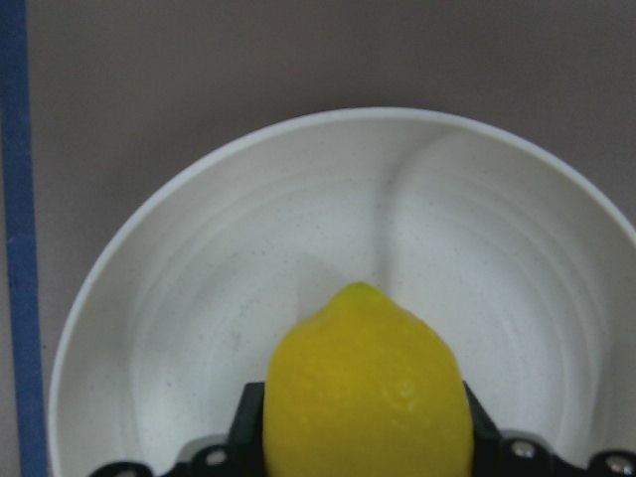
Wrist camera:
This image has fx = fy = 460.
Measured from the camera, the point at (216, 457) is 0.109 meters away.
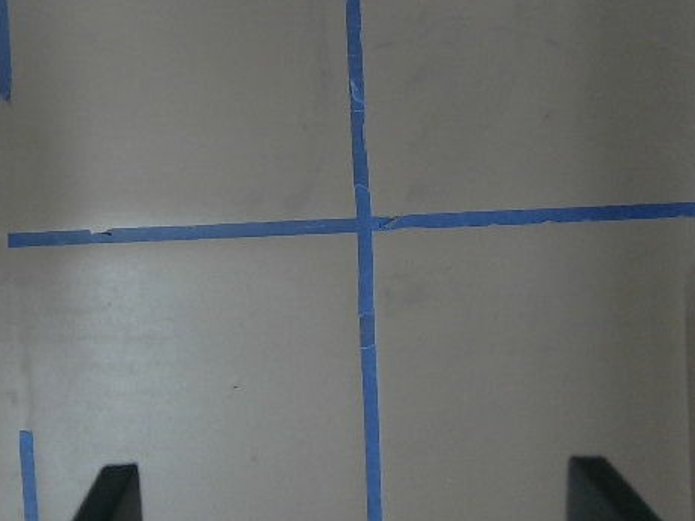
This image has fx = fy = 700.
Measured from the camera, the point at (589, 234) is 0.482 meters away.
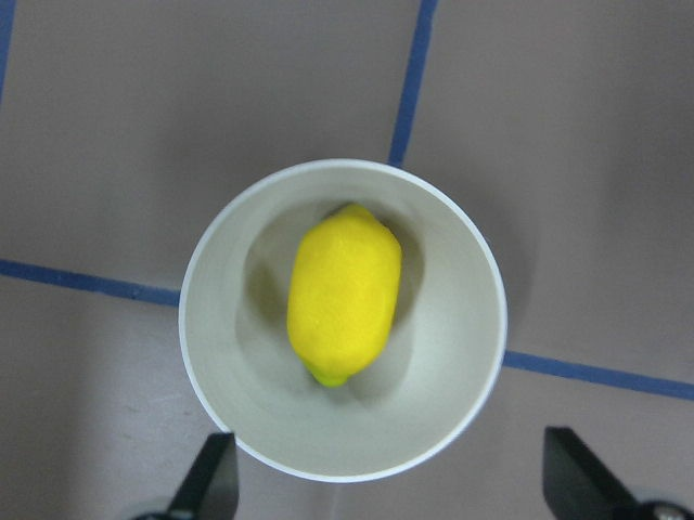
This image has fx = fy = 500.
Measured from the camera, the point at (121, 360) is 0.307 meters away.
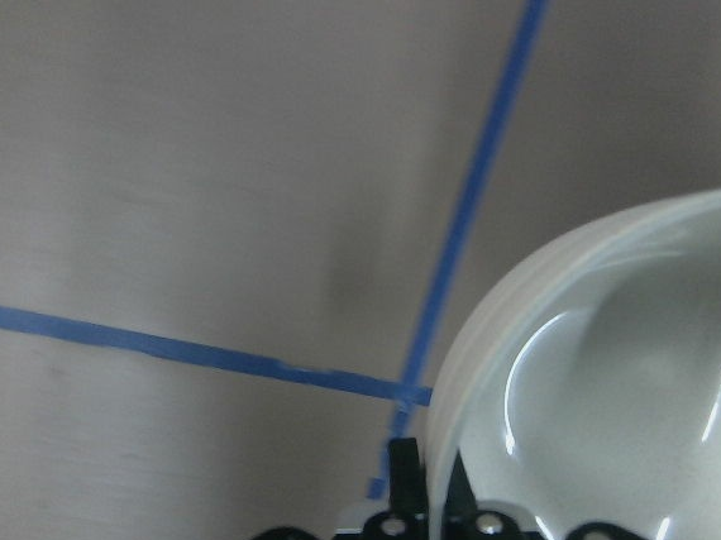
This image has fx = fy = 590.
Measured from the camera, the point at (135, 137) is 0.250 meters away.
